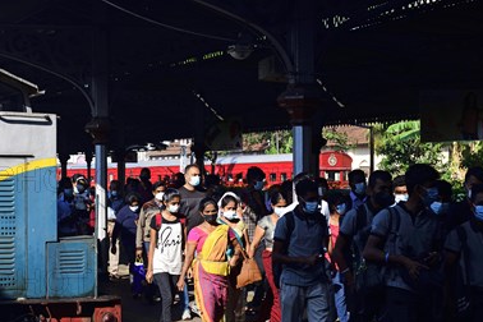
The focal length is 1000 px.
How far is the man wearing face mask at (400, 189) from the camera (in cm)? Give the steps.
Opposite edges: (399, 175), (401, 202)
Real size ≈ 24.5 cm
Size in the image = √((401 - 399)² + (202 - 175)²) = 27 px
Distance = focal length · real size / size in the image = 1000 · 24.5 / 27 = 907.4 cm
